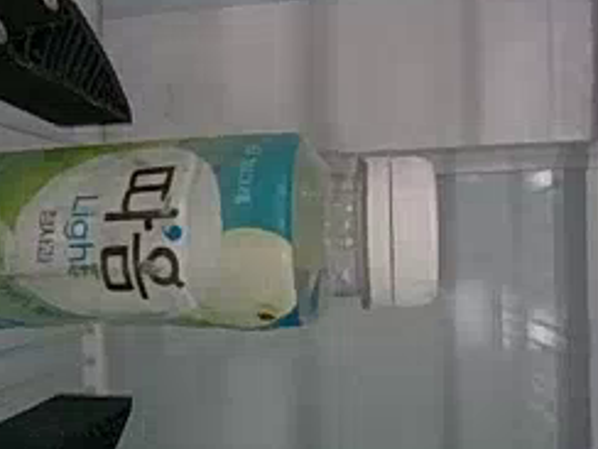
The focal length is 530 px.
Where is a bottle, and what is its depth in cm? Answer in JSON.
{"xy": [209, 231], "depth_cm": 12.4}
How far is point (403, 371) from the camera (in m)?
0.30
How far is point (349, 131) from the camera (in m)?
0.28
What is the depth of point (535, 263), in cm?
28.9
